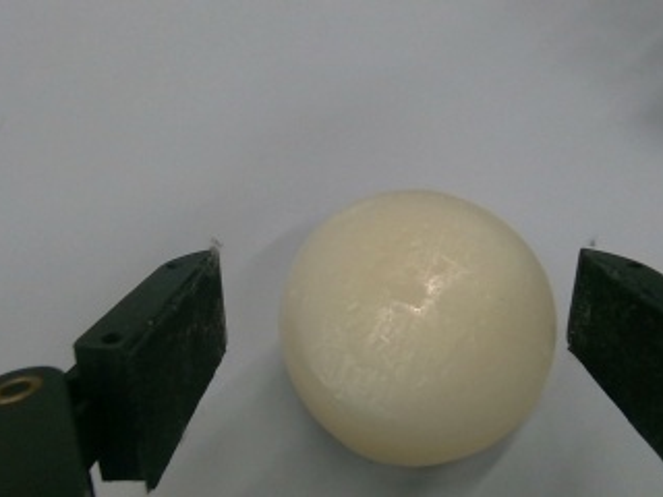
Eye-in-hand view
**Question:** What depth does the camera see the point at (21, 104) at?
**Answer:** 0.188 metres

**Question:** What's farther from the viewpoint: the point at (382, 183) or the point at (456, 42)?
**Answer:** The point at (456, 42)

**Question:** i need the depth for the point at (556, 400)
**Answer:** 0.124 metres

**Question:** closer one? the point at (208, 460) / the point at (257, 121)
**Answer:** The point at (208, 460)

